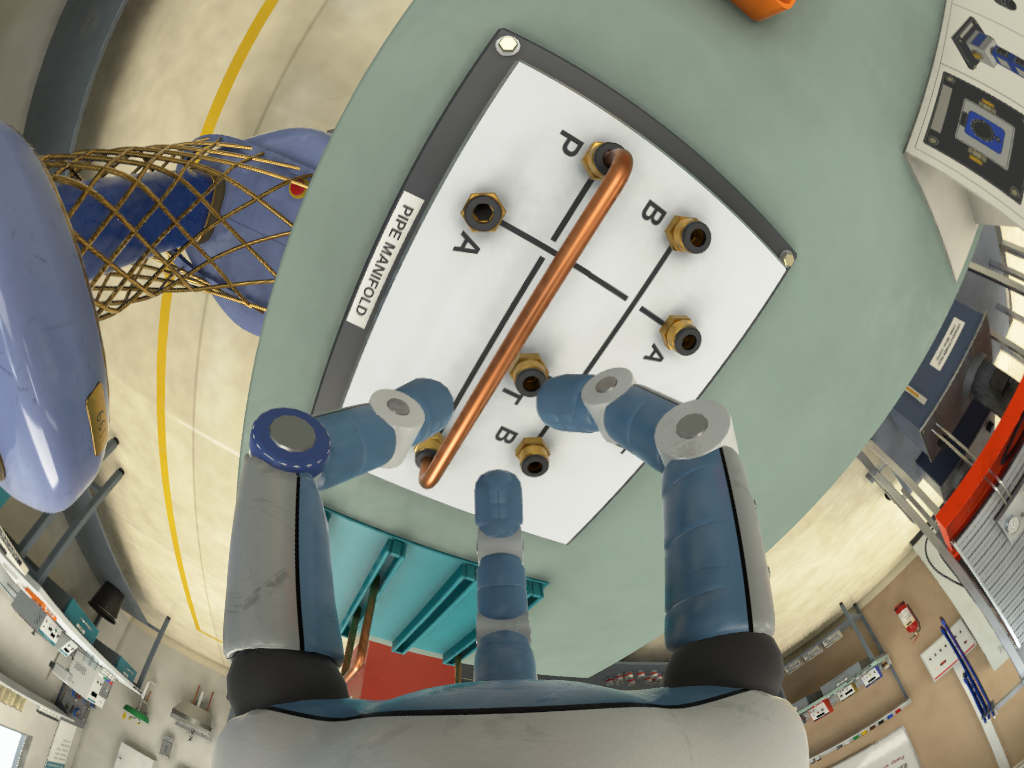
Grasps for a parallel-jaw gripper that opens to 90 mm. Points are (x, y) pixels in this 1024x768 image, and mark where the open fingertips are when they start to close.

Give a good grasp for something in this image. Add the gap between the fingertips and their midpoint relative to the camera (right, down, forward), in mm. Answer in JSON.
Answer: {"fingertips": [[483, 300], [541, 329]], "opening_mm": 31, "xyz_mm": [0, -32, 178]}

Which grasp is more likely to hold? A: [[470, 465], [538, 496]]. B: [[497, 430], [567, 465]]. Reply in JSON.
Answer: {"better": "B", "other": "misses"}

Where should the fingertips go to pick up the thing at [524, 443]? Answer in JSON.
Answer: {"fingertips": [[497, 456], [567, 445]]}

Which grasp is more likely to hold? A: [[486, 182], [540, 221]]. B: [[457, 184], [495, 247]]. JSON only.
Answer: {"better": "B", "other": "slips"}

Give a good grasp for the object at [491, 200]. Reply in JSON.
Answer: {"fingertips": [[453, 265], [517, 159]]}

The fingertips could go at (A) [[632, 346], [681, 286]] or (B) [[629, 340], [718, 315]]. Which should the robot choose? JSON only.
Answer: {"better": "B", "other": "slips"}

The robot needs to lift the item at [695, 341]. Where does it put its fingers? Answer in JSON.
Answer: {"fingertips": [[651, 360], [698, 302]]}

